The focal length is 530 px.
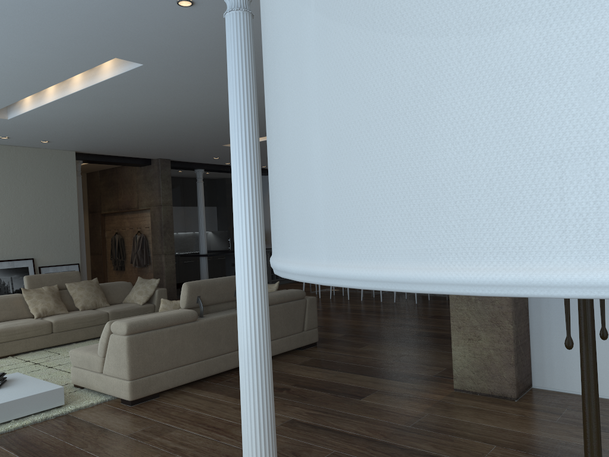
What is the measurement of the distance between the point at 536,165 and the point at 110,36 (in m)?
4.47

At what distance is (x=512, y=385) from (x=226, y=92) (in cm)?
418

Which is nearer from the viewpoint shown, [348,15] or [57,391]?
[348,15]

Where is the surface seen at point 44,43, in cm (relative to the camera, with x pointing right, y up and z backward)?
(-209, 149, -424)

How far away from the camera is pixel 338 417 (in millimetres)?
3902

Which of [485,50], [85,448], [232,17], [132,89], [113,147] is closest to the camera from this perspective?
[485,50]

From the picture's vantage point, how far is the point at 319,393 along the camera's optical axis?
4.49 meters

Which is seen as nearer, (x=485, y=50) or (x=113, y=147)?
(x=485, y=50)

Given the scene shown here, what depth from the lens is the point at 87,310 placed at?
7558 millimetres

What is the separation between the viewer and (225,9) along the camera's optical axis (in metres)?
3.77

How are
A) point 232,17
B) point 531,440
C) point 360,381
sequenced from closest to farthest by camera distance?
point 232,17, point 531,440, point 360,381

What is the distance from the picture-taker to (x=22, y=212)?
8701 mm

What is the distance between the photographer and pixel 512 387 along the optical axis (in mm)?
4073

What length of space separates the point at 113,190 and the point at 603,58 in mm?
12524

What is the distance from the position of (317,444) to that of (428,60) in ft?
11.3

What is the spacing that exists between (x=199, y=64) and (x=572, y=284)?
5.06 meters

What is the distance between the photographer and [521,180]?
0.30m

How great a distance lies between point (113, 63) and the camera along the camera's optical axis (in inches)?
205

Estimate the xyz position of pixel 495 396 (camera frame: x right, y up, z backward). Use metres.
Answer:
(1.50, -1.33, -4.16)

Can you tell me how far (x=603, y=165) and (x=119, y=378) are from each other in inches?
186

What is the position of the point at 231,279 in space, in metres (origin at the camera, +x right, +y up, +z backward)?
(-0.77, -0.54, -5.50)

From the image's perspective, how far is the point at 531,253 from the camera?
0.30 meters

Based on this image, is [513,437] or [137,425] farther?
[137,425]
